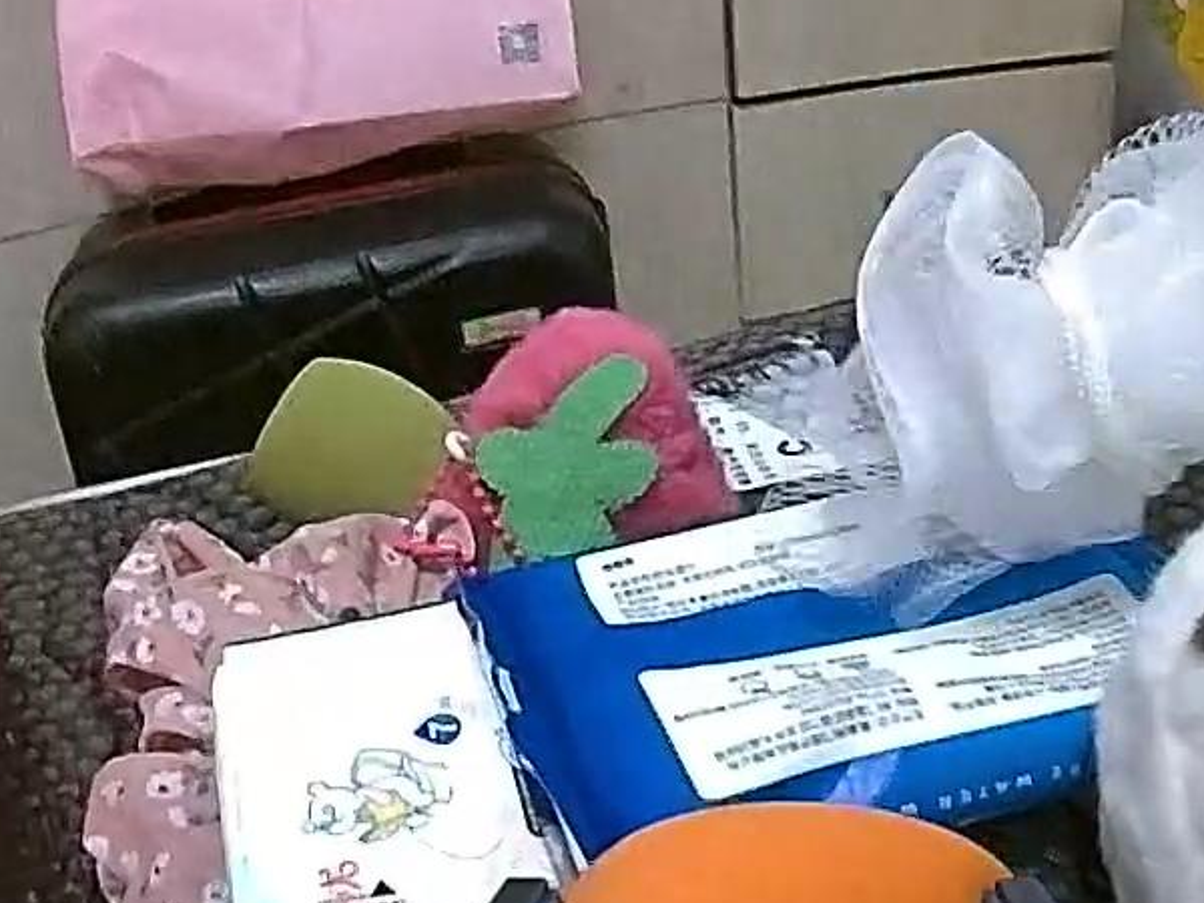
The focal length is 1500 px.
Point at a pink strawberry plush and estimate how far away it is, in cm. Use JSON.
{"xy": [580, 442], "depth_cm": 27.7}
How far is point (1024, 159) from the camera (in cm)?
121.9
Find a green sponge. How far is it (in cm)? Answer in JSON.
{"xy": [350, 442], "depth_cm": 30.6}
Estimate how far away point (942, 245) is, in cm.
22.3
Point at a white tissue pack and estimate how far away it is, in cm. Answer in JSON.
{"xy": [370, 813], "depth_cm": 21.3}
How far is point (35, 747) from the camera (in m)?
0.274
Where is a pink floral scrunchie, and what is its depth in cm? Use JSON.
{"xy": [179, 733], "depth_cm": 23.7}
